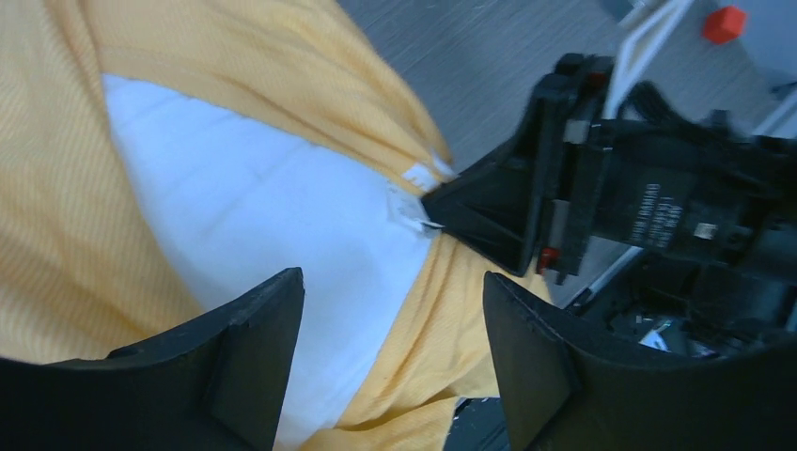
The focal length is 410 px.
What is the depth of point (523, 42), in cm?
39.7
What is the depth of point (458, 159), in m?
0.391
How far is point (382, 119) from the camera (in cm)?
23.5
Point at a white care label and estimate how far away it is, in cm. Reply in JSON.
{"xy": [405, 207], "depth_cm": 24.1}
